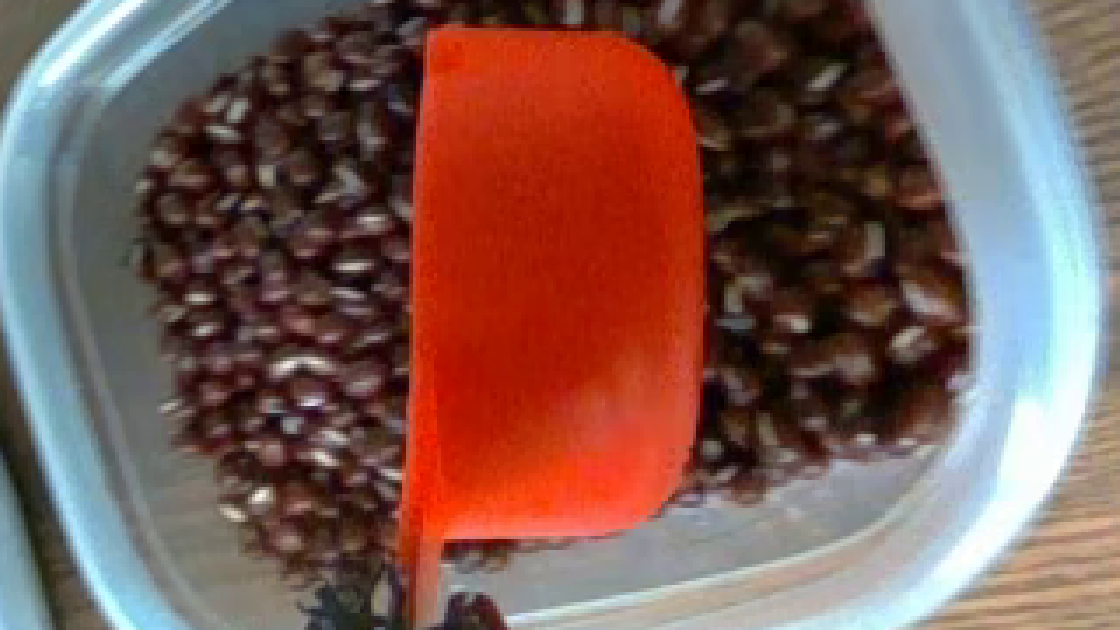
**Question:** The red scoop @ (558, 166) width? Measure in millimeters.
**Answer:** Around 26 millimeters.

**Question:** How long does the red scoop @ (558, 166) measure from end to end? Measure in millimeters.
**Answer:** Around 48 millimeters.

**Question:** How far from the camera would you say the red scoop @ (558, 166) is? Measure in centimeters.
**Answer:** Around 10.2 centimeters.

